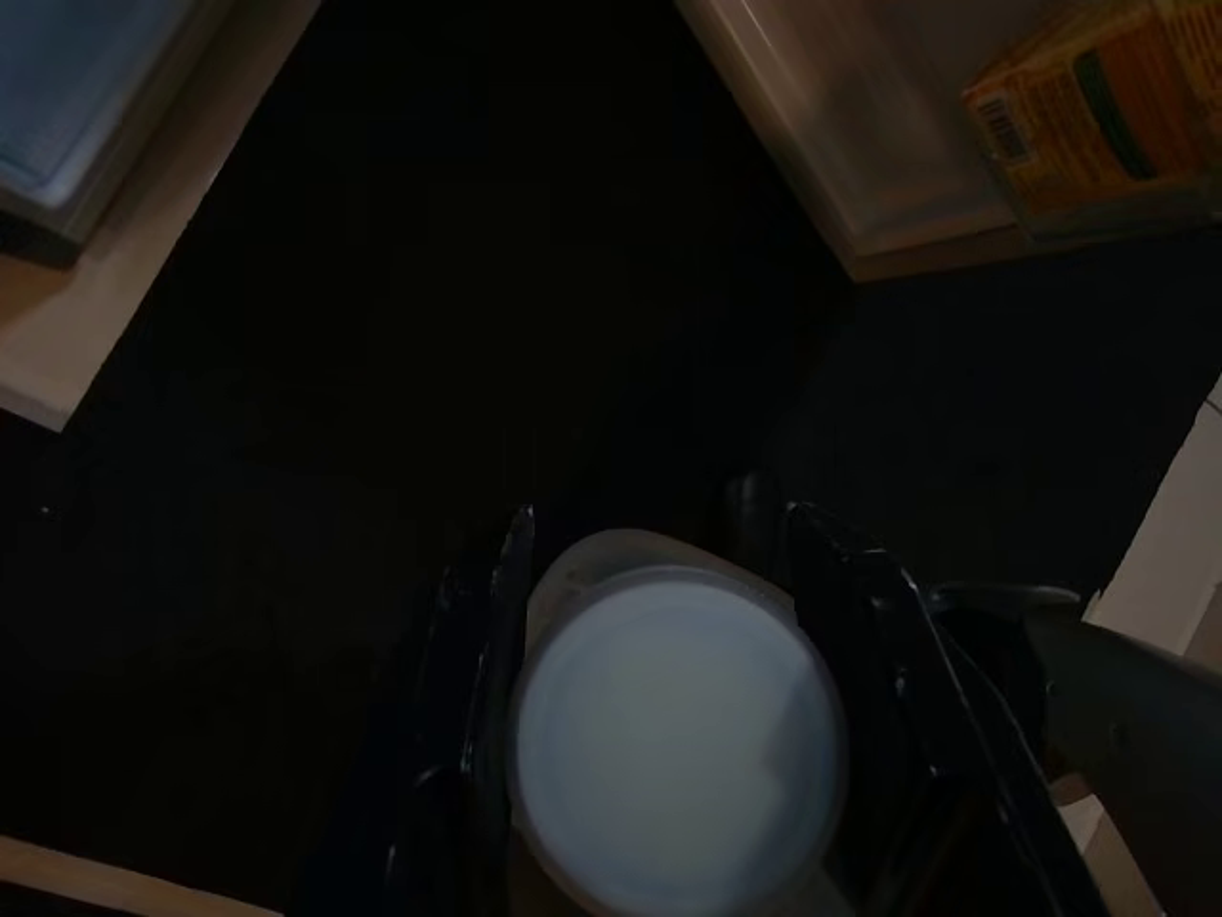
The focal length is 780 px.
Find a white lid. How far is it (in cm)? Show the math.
Position in the image: (676, 746)
Opposite edges: (508, 723), (844, 723)
Apparent size = 844 - 508 = 336 px
Real size ≈ 3.4 cm
Distance = focal length · real size / apparent size = 780 · 3.4 / 336 = 7.9 cm
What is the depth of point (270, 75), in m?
0.571
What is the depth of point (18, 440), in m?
0.527
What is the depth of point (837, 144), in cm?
64.6
